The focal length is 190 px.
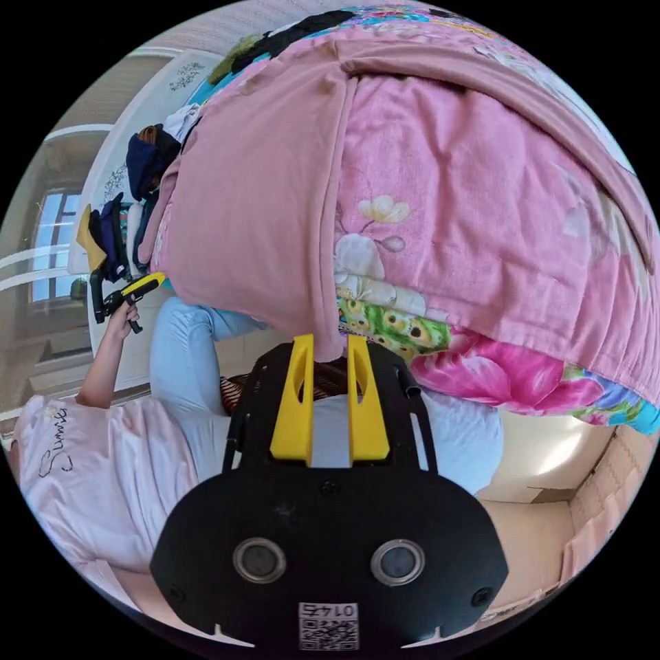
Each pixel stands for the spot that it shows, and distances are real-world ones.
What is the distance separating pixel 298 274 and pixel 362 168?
0.141 meters

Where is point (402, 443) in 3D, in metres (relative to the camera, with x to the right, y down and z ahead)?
(0.027, 0.038, 0.060)

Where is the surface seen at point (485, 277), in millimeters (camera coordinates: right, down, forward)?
(136, -51, 131)

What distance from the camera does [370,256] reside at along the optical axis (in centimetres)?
17.8

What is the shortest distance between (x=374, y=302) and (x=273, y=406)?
160 mm

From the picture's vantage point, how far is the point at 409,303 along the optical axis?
0.599 ft

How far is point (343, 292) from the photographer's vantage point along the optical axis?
212 millimetres

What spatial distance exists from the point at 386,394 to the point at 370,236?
15.3cm

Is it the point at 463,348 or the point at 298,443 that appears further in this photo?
the point at 463,348

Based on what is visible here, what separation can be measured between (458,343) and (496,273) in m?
0.081

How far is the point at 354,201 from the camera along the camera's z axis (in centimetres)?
16.6

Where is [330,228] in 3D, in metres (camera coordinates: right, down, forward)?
(0.002, -0.112, 0.185)

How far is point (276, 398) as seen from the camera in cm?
7.8

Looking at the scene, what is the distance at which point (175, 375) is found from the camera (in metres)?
0.399

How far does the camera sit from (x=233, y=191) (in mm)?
247

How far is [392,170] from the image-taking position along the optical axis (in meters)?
0.143

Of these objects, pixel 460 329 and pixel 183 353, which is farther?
pixel 183 353

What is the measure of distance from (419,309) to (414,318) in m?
0.014

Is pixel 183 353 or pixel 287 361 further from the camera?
pixel 183 353

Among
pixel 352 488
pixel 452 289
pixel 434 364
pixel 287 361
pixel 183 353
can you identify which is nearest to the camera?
pixel 352 488

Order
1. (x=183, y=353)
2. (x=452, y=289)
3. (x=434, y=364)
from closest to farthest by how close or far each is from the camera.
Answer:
(x=452, y=289) < (x=434, y=364) < (x=183, y=353)

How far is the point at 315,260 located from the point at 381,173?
11.7 cm

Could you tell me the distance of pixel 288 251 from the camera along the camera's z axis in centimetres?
22.1
